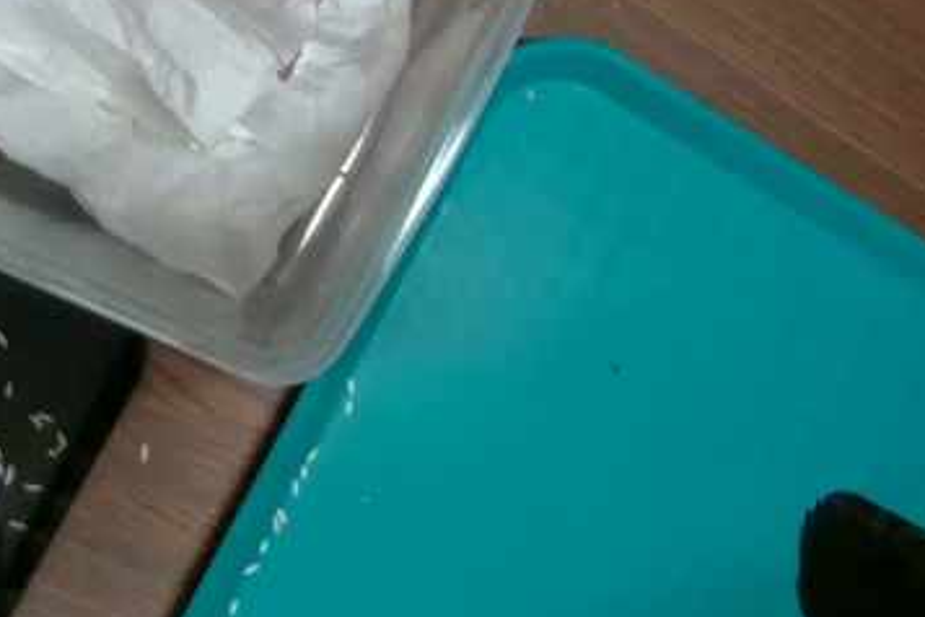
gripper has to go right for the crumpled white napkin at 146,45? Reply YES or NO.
NO
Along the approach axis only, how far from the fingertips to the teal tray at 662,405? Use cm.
21.5
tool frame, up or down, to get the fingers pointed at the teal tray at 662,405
down
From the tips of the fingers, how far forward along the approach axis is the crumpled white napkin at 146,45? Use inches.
7.0
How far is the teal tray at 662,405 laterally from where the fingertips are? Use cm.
right by 10.9
